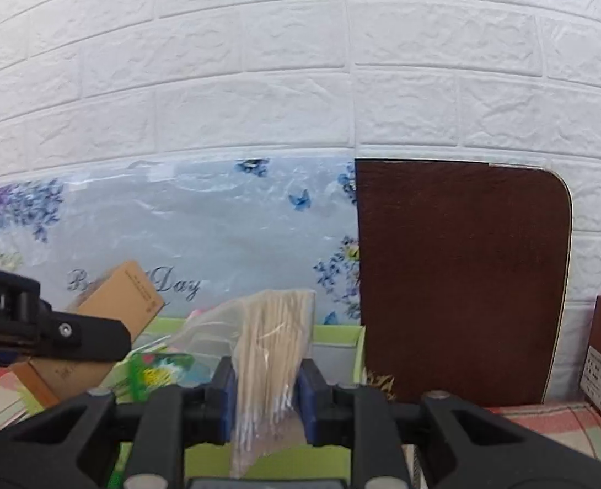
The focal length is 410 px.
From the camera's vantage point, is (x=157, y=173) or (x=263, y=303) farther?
(x=157, y=173)

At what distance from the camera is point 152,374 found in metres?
0.294

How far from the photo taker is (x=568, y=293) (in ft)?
1.200

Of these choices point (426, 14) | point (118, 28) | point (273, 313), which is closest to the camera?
point (273, 313)

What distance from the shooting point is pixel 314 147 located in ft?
1.245

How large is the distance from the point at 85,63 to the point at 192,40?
0.455 ft

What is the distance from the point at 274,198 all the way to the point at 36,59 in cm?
36.5

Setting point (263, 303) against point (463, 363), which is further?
point (463, 363)

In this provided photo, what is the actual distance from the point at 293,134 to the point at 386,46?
12.5 cm

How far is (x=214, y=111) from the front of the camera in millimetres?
387

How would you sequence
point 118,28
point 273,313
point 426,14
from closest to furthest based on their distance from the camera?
1. point 273,313
2. point 426,14
3. point 118,28

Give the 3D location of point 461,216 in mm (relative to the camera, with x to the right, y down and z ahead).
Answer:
(144, -27, 348)

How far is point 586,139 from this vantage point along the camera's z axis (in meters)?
0.333

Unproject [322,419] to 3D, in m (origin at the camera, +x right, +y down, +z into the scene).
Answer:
(0.006, 0.042, 0.093)

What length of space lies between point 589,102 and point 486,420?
1.318 ft

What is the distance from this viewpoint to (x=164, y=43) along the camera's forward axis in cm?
37.8

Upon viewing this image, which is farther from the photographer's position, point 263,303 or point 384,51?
point 384,51

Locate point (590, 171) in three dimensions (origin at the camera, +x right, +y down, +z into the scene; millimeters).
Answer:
(297, -79, 338)

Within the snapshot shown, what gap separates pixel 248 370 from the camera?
131mm

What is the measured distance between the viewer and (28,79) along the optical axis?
0.408 meters

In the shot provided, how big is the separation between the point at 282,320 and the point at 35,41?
19.78 inches

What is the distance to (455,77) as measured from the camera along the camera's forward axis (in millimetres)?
346

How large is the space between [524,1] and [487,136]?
15.7 centimetres
